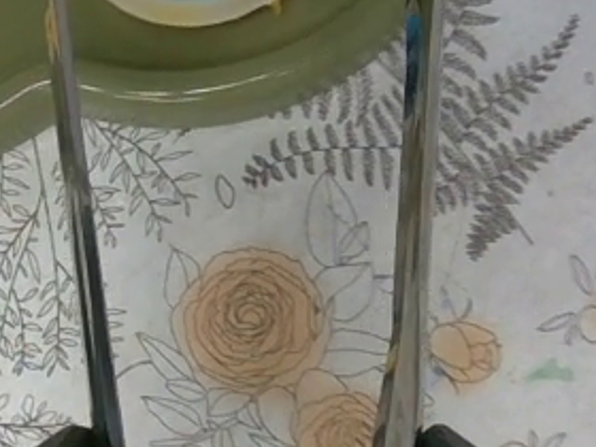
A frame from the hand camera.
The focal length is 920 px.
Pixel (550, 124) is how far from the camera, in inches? 10.1
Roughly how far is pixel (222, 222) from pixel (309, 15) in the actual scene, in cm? 5.9
